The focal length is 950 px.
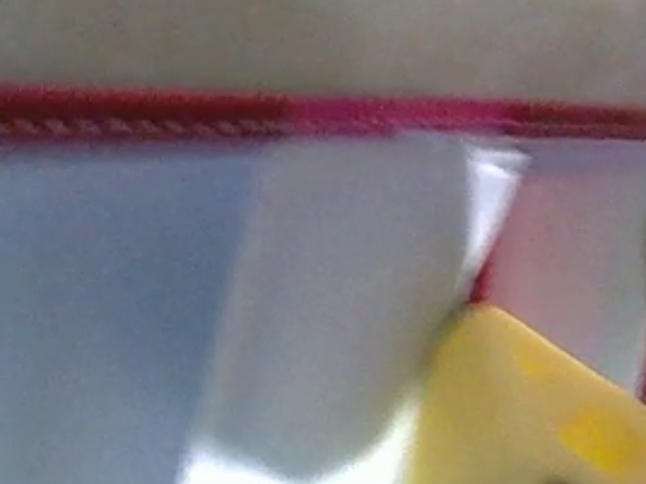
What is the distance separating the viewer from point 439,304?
13.3cm

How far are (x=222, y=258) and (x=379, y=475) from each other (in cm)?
4.6

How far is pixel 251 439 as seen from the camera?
0.380ft

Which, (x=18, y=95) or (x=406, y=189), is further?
(x=406, y=189)

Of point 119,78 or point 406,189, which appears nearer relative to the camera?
point 119,78

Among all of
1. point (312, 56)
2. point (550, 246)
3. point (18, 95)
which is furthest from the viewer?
point (550, 246)

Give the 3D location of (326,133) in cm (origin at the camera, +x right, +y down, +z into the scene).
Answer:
(0.1, -1.3, 11.4)

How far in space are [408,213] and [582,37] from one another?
42 mm

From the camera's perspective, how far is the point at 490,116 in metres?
0.13

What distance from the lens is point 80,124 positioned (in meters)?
0.09

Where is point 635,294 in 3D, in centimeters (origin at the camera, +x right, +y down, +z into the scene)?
(5.9, 1.0, 17.4)

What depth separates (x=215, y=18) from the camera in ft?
0.33

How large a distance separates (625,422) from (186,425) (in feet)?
0.17

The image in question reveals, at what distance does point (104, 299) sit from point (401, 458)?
0.184ft

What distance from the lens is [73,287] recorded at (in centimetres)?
9.6

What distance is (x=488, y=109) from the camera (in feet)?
0.43

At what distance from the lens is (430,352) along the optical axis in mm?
134

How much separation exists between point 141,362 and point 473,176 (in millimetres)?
54

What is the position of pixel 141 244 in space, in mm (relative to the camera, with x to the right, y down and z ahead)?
(-18, 0, 100)

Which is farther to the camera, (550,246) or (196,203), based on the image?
(550,246)

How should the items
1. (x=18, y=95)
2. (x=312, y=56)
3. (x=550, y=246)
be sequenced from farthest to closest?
(x=550, y=246)
(x=312, y=56)
(x=18, y=95)

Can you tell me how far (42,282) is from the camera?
9.3cm

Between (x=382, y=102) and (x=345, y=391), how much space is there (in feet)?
0.12
